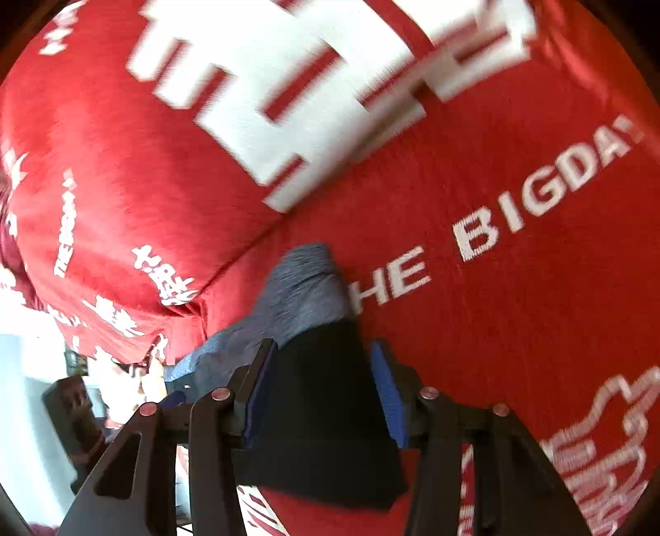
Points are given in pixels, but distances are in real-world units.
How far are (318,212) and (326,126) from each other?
0.283 ft

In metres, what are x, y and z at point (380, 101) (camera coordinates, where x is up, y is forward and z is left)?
(0.149, 0.168, -0.046)

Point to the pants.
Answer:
[322, 404]

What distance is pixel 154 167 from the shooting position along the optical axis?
0.213m

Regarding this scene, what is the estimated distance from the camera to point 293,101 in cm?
17.1

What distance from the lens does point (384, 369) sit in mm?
98

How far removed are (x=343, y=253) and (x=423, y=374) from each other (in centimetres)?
11.8

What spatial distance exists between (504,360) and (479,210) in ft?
0.315

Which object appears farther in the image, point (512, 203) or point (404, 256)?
point (404, 256)

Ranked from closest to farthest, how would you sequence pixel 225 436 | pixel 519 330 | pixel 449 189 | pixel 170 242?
pixel 225 436
pixel 519 330
pixel 449 189
pixel 170 242

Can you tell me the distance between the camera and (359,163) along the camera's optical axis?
0.217 meters

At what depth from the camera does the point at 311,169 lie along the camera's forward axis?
0.735ft

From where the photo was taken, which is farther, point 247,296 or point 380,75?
point 247,296

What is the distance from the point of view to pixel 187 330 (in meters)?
0.502

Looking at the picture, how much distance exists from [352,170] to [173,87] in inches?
7.40

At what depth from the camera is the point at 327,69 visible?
0.483 ft

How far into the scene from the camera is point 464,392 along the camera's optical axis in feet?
0.426

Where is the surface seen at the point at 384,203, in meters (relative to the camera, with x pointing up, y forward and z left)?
(0.063, 0.194, -0.048)
